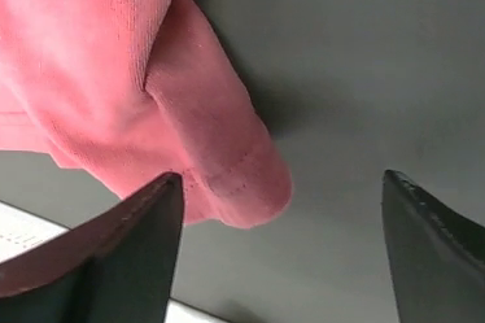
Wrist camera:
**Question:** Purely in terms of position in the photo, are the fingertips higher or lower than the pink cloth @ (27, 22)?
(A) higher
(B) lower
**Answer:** B

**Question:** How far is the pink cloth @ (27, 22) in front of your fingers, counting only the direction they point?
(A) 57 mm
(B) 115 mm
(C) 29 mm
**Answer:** C

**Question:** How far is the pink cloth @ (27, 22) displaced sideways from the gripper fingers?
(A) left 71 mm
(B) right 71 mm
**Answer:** A

